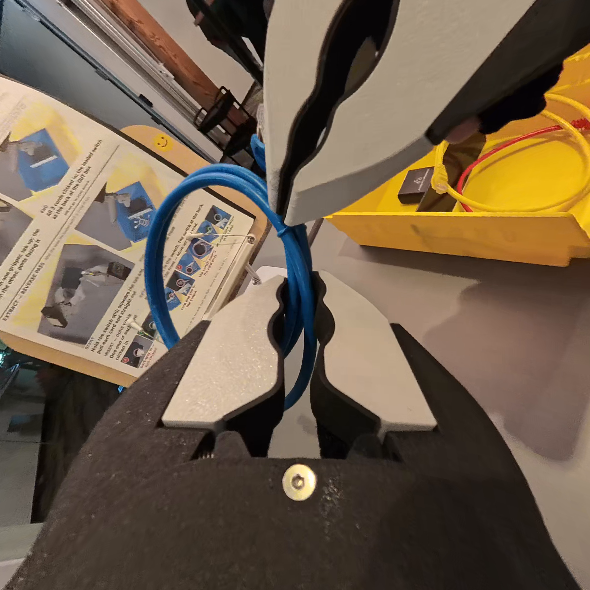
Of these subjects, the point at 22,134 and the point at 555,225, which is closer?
the point at 555,225

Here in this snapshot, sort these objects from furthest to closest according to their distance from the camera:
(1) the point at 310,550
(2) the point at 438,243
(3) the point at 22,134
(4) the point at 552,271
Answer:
(3) the point at 22,134
(2) the point at 438,243
(4) the point at 552,271
(1) the point at 310,550

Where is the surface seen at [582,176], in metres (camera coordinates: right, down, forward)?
(0.307, -0.126, 0.275)

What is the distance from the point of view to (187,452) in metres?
0.06

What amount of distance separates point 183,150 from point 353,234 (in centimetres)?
28.4

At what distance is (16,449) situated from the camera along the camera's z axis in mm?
3571

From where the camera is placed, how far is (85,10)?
3.21 metres

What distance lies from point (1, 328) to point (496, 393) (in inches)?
21.58

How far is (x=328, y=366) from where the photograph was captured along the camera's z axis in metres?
0.08

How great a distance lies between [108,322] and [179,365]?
36.0 cm

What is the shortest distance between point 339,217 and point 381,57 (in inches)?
12.35

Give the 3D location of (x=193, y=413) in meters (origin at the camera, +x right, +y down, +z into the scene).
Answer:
(-0.024, 0.029, 0.065)

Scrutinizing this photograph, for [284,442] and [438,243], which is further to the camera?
[284,442]

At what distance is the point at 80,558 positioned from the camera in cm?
4.1

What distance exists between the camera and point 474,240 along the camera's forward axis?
27.9 centimetres

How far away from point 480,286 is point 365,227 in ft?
0.52

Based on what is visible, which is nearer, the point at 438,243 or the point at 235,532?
the point at 235,532

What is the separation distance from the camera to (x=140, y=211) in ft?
1.24

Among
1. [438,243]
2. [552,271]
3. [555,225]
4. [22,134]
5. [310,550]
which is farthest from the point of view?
[22,134]

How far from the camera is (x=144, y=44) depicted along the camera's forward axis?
7.412 feet

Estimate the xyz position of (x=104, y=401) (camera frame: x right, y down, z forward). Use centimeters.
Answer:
(-213.3, 119.8, 309.2)

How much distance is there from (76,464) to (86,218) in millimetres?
399

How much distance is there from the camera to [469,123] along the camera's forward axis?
81mm
